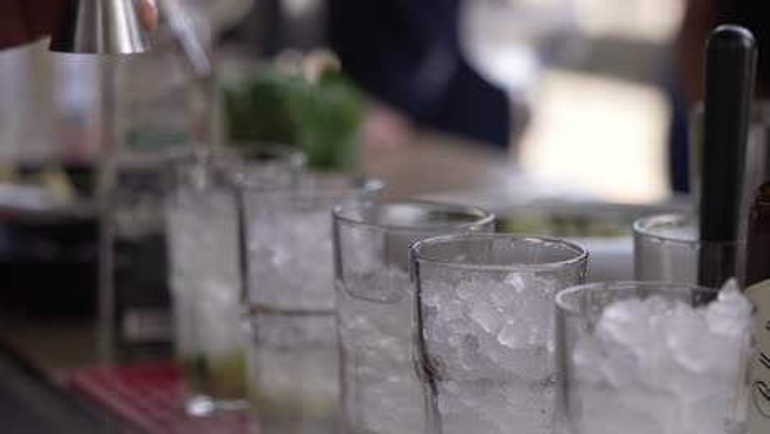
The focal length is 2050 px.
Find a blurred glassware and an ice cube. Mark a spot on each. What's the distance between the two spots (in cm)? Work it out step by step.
Blurred glassware: at (213, 267), depth ≈ 127.5 cm
Ice cube: at (729, 311), depth ≈ 80.4 cm
Gap across the image ≈ 24.2 cm
Depth gap = 127.5 - 80.4 = 47.1 cm
Straight-line distance = √(gap across the image² + depth gap²) = √(24.2² + 47.1²) = 53.0 cm
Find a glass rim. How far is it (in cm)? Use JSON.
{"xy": [499, 267], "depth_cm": 89.5}
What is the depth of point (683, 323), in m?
0.795
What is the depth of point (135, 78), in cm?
146.6
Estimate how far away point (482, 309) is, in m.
0.891
